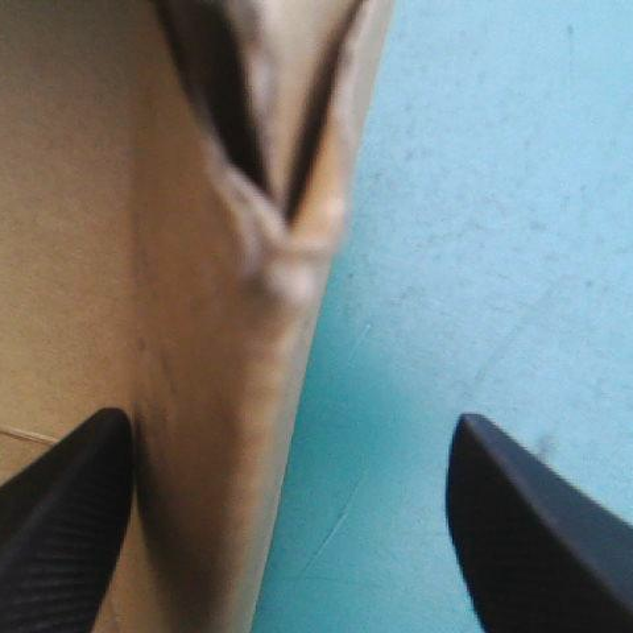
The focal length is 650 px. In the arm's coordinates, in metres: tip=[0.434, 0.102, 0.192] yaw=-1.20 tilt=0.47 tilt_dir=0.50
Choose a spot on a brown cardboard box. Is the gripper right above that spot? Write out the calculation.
Brown cardboard box: at (81, 249)
Where the gripper would land: (304, 408)
Error right in the picture ≈ -0.074 m
Error up in the picture ≈ 0.052 m
Picture right, in the arm's axes = (cos(yaw), sin(yaw)) = (cos(-1.20), sin(-1.20)) = (0.362, -0.932)
Picture up, in the arm's axes = (-sin(yaw), cos(yaw)) = (0.932, 0.362)
Move = error right × picture right + error up × picture up = -0.074 × (0.362, -0.932) + 0.052 × (0.932, 0.362) = (0.022, 0.088) m
New position = tip + move = (0.434, 0.102) + (0.022, 0.088) = (0.456, 0.190) m
Distance to move = √(0.022² + 0.088²) = 0.091 m
Lined up (within 0.02 m)? 0.091 ≥ 0.02, so no
